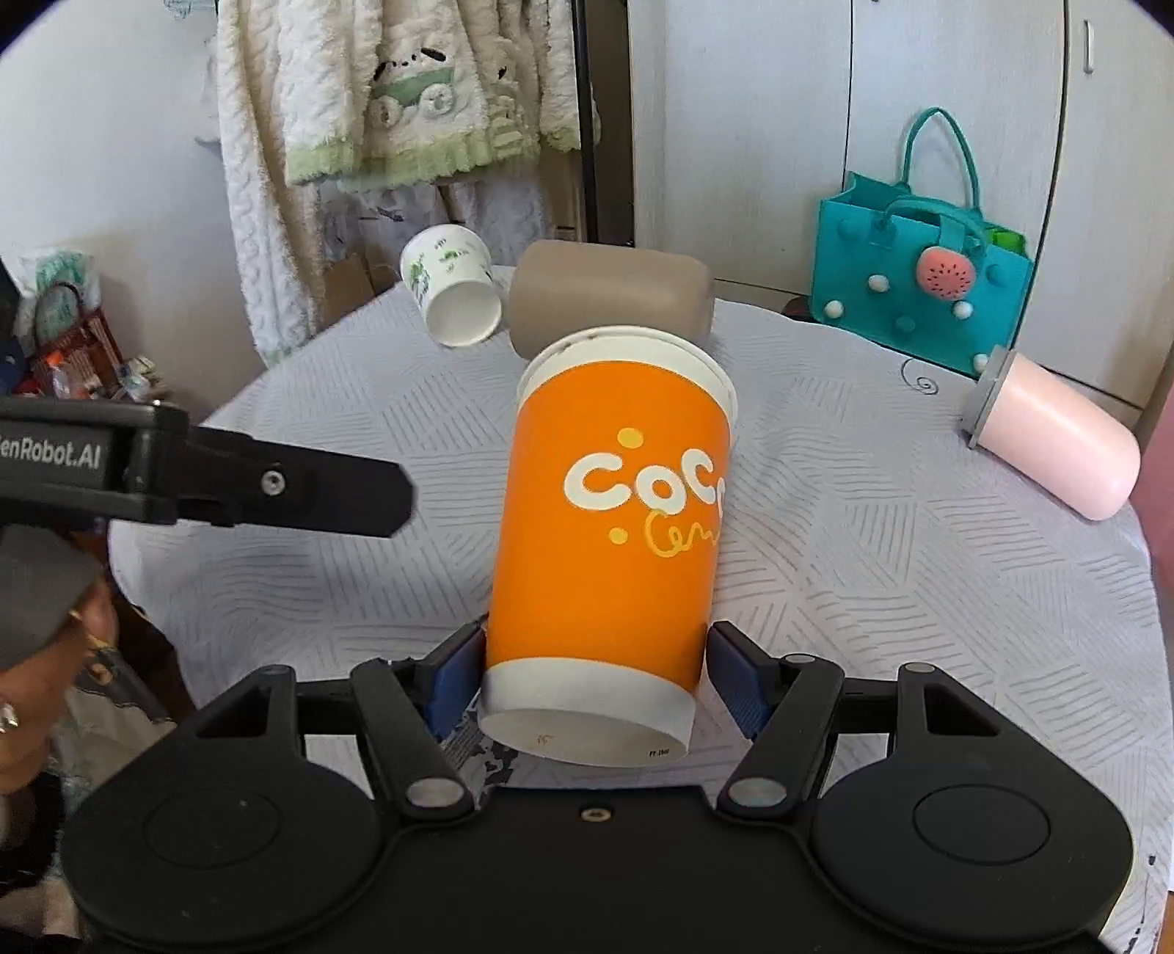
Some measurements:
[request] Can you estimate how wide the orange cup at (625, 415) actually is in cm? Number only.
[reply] 5.3
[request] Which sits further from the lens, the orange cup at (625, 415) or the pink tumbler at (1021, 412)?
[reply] pink tumbler
